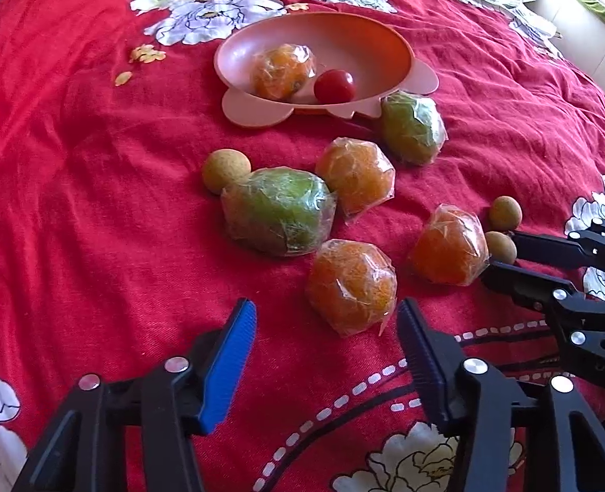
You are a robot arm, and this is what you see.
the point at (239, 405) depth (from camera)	0.114m
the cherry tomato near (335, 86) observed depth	0.191m
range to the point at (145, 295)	0.128m
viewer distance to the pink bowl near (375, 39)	0.226m
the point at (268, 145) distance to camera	0.179m
